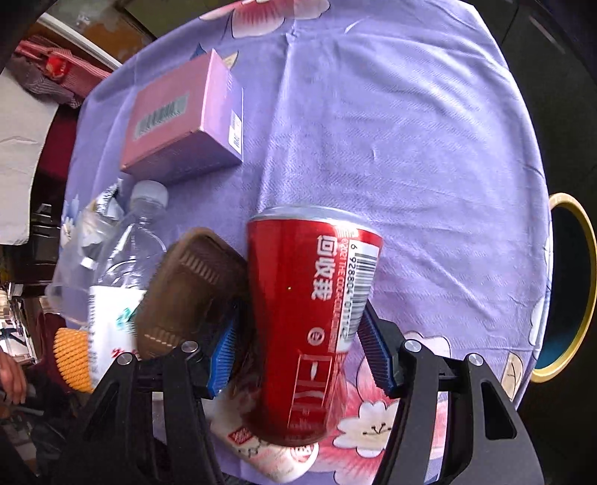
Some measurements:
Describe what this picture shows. A black gripper with blue pads is around a red can above a table with a purple floral cloth, with a pink box, a clear plastic bottle and other items nearby.
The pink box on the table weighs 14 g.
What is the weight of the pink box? The pink box weighs 14 g.
What distance is the surface at [480, 342] from the camera at? about 10.7 centimeters
Seen from the camera, which is farther off, the lavender floral tablecloth at pixel [410, 131] or the surface at [121, 190]? the surface at [121, 190]
distance camera the surface at [144, 127] about 11.2 centimeters
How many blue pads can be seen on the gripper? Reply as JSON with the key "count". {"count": 2}
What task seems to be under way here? The gripper seems to be picking up or putting down a red drink can.
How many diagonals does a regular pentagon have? Five diagonals
Estimate the camera's range to the surface at [411, 123]. about 12.6 centimeters
